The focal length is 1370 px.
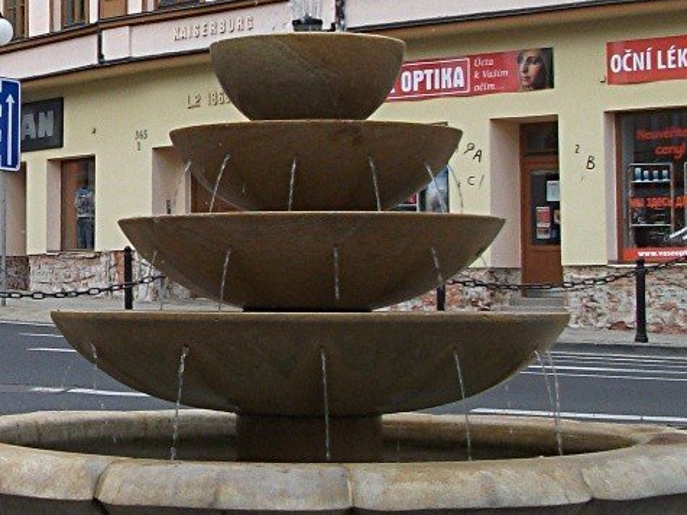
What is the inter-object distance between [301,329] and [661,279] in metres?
18.2

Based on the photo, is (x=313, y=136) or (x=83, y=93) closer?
(x=313, y=136)

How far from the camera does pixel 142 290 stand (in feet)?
79.2

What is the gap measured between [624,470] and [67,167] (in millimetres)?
26324

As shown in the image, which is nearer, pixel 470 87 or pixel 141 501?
pixel 141 501

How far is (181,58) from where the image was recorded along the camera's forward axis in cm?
2597

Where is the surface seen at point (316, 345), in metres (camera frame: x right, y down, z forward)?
(-0.07, 0.23, 3.64)

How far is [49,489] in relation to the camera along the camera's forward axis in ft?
10.4

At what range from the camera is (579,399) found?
38.4 feet

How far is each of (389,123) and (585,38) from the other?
60.8 feet

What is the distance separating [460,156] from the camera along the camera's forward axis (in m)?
23.1

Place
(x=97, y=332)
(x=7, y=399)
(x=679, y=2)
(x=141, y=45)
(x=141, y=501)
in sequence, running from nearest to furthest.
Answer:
1. (x=141, y=501)
2. (x=97, y=332)
3. (x=7, y=399)
4. (x=679, y=2)
5. (x=141, y=45)

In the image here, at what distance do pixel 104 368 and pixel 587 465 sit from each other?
59.0 inches

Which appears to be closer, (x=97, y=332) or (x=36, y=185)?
(x=97, y=332)

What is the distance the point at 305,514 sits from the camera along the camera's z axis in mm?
3035

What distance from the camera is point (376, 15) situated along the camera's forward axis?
24.1 meters

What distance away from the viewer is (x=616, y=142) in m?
22.0

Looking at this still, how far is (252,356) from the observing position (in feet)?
12.1

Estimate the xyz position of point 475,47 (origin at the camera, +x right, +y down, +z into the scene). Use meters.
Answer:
(2.13, -3.43, 23.15)

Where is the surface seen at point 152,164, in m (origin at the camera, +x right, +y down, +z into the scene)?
(-3.71, -1.82, 26.70)

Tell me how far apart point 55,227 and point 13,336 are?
433 inches

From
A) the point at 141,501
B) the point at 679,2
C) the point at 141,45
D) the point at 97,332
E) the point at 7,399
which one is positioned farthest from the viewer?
the point at 141,45

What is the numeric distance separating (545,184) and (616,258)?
192 centimetres
